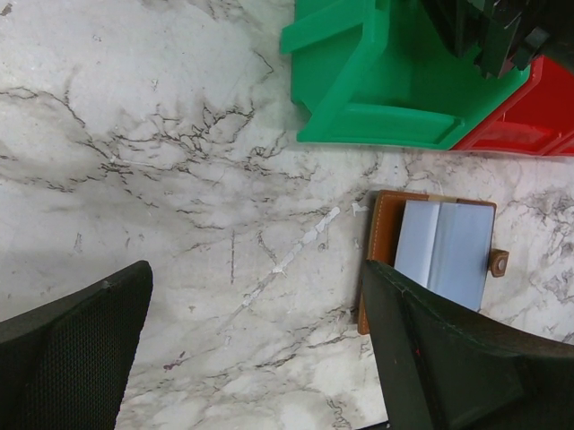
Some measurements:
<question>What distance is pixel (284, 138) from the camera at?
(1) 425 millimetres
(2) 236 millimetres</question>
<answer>(2) 236 millimetres</answer>
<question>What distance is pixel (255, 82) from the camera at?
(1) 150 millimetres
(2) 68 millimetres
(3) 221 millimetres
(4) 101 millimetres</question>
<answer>(3) 221 millimetres</answer>
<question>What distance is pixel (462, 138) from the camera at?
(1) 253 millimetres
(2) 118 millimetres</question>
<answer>(1) 253 millimetres</answer>
